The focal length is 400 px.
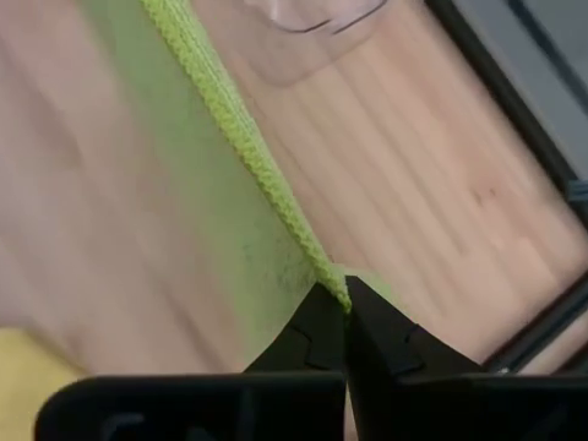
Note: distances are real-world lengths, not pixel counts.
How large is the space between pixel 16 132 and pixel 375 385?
41.0cm

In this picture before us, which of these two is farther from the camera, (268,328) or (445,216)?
(445,216)

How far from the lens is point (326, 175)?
395mm

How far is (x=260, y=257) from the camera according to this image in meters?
0.38

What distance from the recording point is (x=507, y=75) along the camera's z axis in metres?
0.42

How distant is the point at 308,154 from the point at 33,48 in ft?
0.90

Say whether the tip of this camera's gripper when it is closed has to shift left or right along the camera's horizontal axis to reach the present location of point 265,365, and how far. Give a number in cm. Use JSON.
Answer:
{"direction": "left", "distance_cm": 1.9}

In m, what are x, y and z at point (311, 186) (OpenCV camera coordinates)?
(0.018, -0.033, 0.392)

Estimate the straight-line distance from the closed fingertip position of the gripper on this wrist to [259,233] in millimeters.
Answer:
275

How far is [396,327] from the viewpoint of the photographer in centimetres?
7.5

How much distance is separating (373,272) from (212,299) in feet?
0.50

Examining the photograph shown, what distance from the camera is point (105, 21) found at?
0.39 metres

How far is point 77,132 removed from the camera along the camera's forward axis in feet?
1.22

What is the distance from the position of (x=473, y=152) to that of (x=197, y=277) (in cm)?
30.9

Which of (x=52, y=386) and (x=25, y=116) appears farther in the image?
(x=25, y=116)

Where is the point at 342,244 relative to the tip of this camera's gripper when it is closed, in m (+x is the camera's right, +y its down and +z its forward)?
(0.032, 0.004, 0.278)

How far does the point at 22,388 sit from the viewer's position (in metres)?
0.31

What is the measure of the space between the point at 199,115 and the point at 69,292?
0.643 feet

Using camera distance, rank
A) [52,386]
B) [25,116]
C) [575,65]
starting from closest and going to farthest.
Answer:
[52,386] < [25,116] < [575,65]

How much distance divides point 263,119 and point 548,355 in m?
0.37

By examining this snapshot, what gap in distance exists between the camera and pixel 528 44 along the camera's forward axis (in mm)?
1474

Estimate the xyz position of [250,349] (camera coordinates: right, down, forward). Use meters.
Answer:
(-0.039, 0.116, 0.362)

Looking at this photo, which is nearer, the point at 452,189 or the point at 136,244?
the point at 136,244

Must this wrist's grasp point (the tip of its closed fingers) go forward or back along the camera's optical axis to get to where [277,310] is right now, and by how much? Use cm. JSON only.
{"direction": "forward", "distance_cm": 25.9}

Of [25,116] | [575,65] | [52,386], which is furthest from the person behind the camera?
[575,65]

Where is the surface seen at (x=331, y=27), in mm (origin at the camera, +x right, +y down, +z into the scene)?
(40, -203, 421)

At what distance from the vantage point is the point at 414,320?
38.4 centimetres
